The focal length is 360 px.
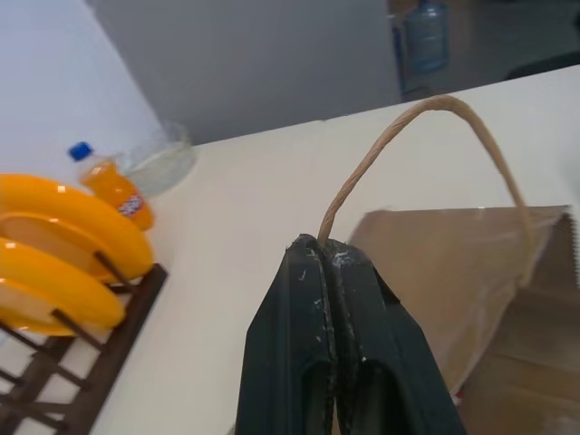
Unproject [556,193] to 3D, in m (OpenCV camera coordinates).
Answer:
(0.237, -0.023, 0.313)

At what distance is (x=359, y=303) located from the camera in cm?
6.7

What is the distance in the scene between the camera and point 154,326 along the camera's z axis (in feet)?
1.34

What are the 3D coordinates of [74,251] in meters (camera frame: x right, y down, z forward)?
(-0.217, 0.032, 0.360)

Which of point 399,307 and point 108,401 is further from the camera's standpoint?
point 108,401

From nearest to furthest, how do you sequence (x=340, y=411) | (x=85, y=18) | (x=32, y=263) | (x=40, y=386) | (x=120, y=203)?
(x=340, y=411), (x=32, y=263), (x=40, y=386), (x=120, y=203), (x=85, y=18)

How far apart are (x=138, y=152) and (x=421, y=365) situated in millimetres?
716

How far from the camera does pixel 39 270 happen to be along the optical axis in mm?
292

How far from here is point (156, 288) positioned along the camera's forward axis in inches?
17.13

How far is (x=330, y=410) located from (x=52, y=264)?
1.026 ft

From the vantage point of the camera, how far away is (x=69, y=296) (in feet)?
1.03

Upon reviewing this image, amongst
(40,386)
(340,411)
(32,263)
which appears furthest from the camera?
(40,386)

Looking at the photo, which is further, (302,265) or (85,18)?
(85,18)

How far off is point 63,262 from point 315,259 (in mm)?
300

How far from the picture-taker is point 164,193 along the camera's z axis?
62.1cm

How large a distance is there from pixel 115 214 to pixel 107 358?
149 millimetres

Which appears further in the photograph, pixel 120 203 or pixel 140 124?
pixel 140 124

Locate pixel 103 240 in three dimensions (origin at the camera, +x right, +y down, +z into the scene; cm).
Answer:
(-19.0, 2.2, 36.4)

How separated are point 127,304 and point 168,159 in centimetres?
28.5

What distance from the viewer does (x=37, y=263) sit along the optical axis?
0.29m

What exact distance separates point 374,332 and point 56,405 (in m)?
0.42

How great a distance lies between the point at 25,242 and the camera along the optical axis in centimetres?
31.9

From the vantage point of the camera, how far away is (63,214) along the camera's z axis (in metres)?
0.34
